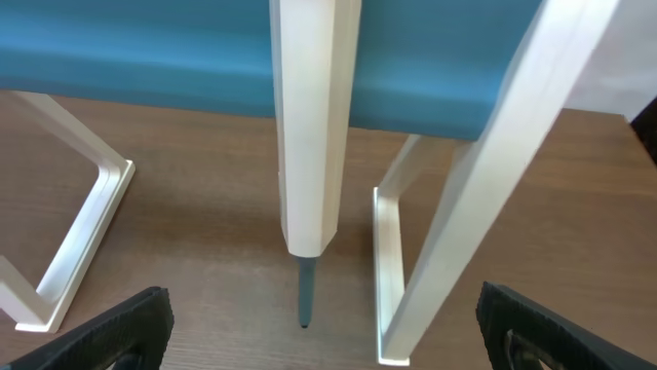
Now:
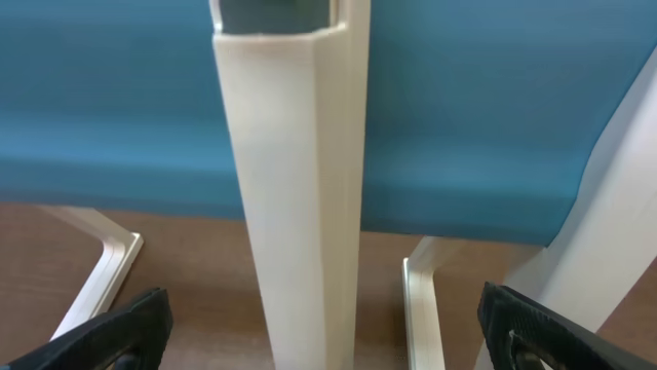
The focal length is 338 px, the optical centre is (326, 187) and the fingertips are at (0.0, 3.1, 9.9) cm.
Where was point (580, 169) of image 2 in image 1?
[498, 82]
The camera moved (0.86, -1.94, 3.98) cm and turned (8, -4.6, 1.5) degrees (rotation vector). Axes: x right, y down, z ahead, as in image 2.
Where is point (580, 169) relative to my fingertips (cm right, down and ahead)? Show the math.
Same point in image 1: (498, 82)
Lens distortion: small
With the camera's turn undone = (498, 82) rotated by (-8, 4.6, -1.5) degrees = (525, 124)
Shift in x = 525 − 580 = -55 px
Pixels from centre = 525 − 326 = 199 px
Depth = (focal length × move right − pixels from centre × move ahead) ÷ shift = (338 × 0.86 − 199 × 3.98) ÷ (-55) = (290.68 − 792.02) ÷ (-55) = -501.34 ÷ (-55) = 9.1 cm
Right of the camera = (x − centre x) × depth ÷ focal length = (580 − 326) × 9.1 ÷ 338 = 6.8 cm
Down from the camera = (y − centre y) × depth ÷ focal length = (169 − 187) × 9.1 ÷ 338 = -0.5 cm
From the fingertips = (right, down, depth) − fingertips = (6.8, -0.5, 9.1) − (0.0, 3.1, 9.9) = (6.8, -3.6, -0.8) cm
Between the fingers? no
